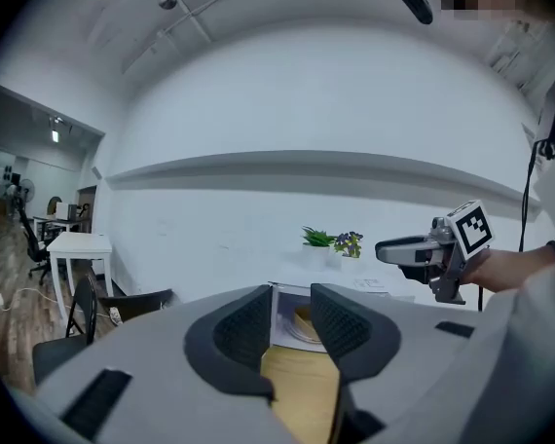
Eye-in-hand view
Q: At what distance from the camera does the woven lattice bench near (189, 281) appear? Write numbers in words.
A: woven lattice bench not found
Q: Find any container and give the pixel.
A: (299, 325)
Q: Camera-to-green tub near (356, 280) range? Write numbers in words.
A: not in frame
Q: Where along the depth axis is the point at (425, 165), counting from the camera? Write numbers in words.
A: eighteen inches
